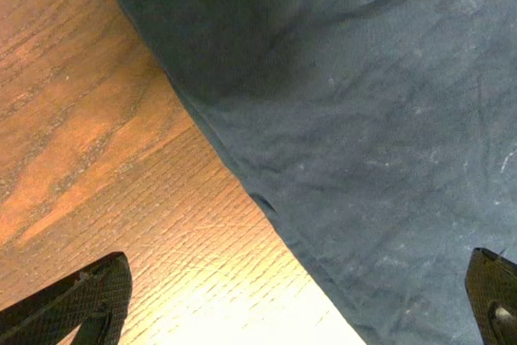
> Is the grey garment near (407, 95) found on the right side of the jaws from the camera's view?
yes
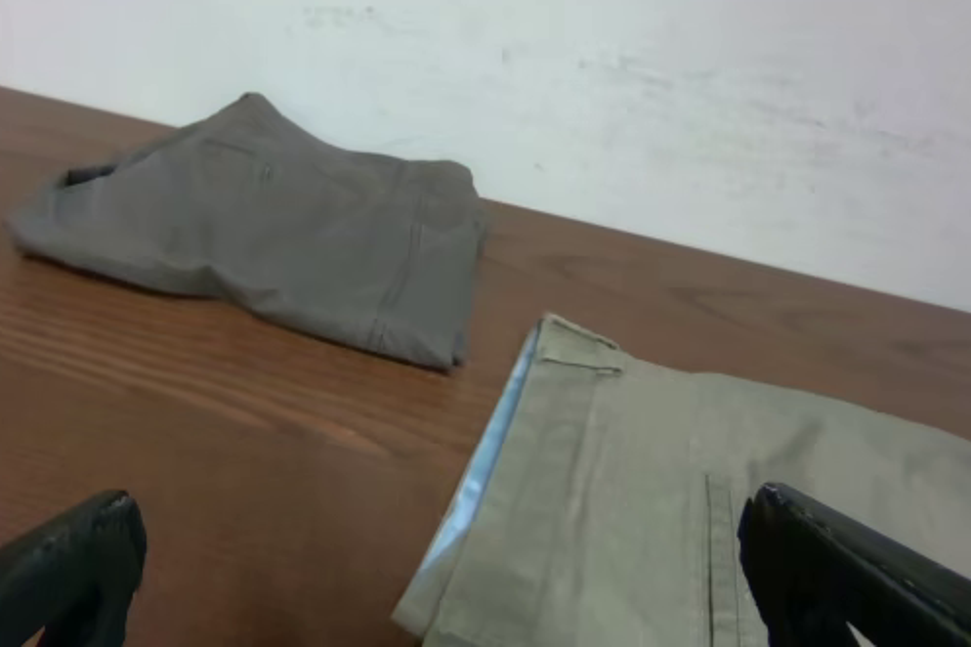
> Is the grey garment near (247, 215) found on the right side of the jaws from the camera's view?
no
